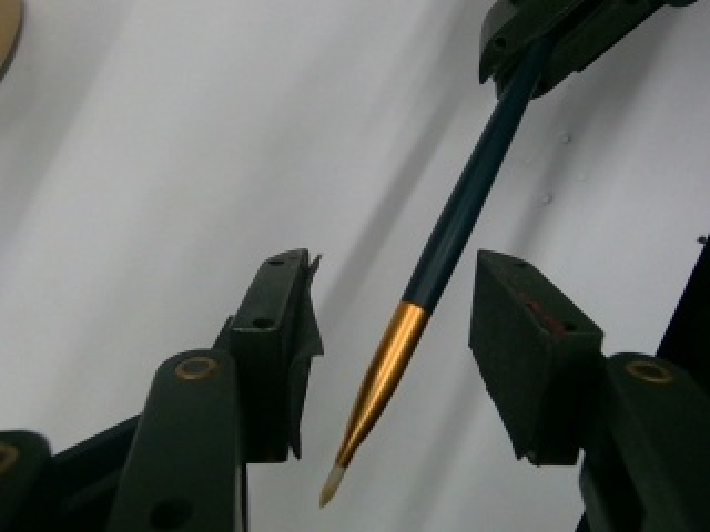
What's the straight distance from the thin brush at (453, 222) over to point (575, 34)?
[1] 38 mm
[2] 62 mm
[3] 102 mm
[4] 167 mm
[2]
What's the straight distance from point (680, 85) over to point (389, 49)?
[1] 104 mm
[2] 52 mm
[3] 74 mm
[1]
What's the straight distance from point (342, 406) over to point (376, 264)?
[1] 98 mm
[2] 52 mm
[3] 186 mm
[2]
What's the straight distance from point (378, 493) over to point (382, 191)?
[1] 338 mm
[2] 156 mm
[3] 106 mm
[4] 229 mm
[3]
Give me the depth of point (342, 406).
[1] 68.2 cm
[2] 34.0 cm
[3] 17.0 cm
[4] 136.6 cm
[3]
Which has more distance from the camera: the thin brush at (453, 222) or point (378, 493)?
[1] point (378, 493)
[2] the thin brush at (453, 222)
[1]
